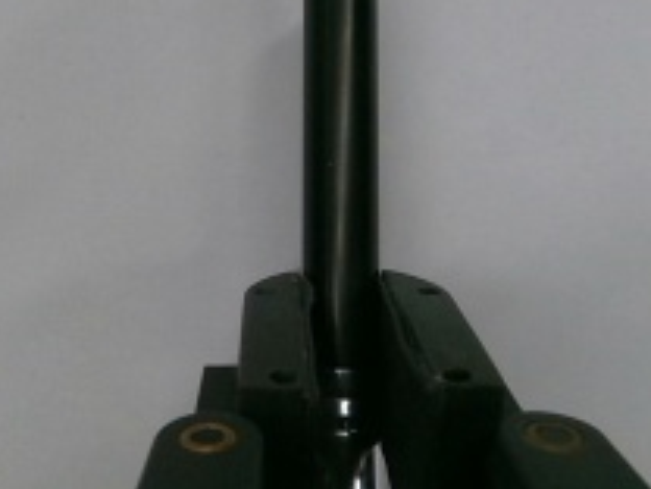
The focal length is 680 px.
The point at x=104, y=145 lies at roughly 12.8 centimeters from the camera.
Taking depth into account, the point at x=524, y=246 and the point at x=361, y=42 are 5.5 centimeters apart.
From where the picture was taken, the point at x=524, y=246 is about 12.9 centimeters away.
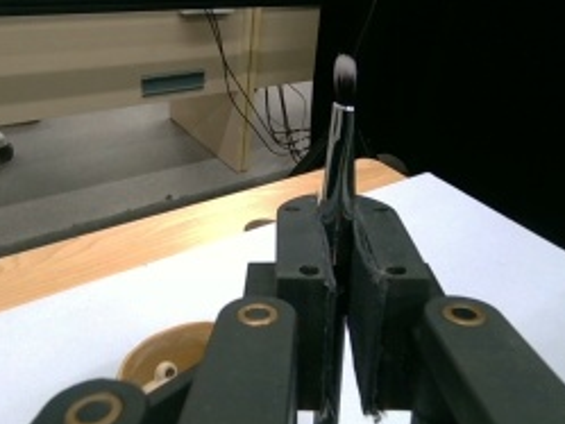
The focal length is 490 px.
The point at x=216, y=173 lies at roughly 185.6 centimeters from the camera.
Taking depth into account, the point at x=216, y=173 and the point at x=239, y=139 are 16.1 centimeters apart.
From where the picture was taken, the point at x=239, y=139 is about 179.8 centimeters away.
